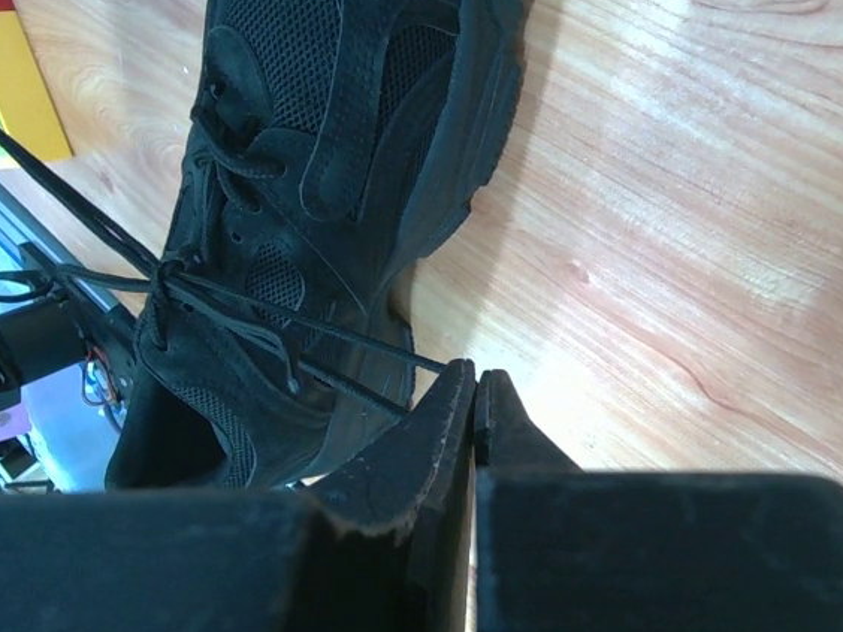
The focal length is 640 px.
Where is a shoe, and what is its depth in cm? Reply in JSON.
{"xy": [359, 85], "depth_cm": 16.7}
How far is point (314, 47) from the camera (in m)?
0.16
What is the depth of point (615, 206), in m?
0.20
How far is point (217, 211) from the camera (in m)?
0.20
